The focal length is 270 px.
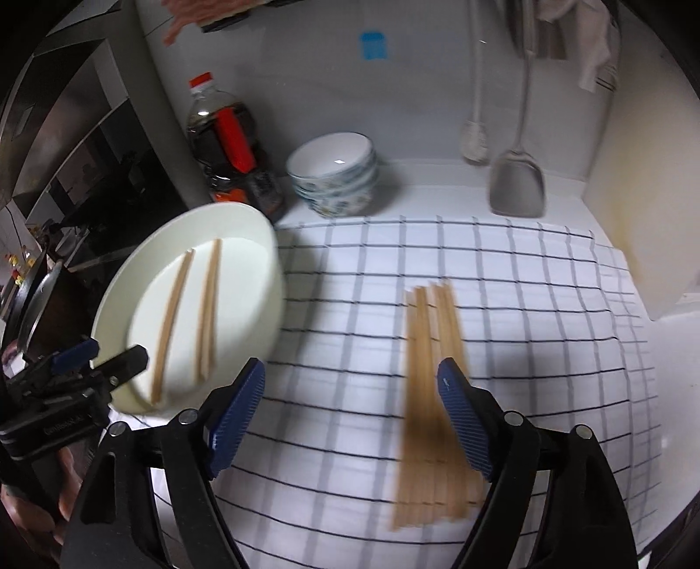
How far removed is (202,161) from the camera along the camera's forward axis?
29.3 cm

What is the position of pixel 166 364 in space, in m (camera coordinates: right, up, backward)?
(-0.217, -0.077, -0.254)

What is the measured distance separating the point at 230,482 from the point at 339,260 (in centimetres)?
27.7

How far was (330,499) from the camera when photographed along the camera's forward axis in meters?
0.182

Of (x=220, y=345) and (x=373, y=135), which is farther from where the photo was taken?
(x=373, y=135)

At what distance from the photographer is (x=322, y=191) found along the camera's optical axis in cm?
31.2

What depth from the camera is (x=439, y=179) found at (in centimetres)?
39.2

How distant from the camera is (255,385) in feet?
0.334

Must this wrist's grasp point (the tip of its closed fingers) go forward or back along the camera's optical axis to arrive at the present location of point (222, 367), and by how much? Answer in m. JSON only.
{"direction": "forward", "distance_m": 0.057}

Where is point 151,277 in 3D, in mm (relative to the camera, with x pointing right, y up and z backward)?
(-315, 33, -339)

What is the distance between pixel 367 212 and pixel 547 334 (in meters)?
0.287

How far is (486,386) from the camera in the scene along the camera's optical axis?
218 mm

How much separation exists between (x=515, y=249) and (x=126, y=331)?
1.796 ft

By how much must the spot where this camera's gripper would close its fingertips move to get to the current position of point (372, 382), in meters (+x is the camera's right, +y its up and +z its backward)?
(0.018, -0.041, -0.111)

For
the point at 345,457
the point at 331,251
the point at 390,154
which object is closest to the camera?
the point at 345,457

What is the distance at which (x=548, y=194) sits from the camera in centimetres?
36.3

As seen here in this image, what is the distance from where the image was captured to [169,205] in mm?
379

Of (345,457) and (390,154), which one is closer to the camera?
(345,457)

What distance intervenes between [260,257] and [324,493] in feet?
0.894

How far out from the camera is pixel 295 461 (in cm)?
20.5

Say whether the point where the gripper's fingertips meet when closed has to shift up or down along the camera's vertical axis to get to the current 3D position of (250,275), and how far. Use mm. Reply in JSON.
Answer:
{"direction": "up", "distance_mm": 65}

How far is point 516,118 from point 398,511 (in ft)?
1.635

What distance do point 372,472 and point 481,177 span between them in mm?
433

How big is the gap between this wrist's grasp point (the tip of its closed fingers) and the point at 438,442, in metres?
0.130

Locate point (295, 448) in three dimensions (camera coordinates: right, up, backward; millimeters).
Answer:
(-51, -134, -212)

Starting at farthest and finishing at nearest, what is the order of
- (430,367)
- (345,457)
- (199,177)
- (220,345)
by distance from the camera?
(199,177) → (220,345) → (430,367) → (345,457)

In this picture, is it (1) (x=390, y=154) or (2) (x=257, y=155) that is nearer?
(2) (x=257, y=155)
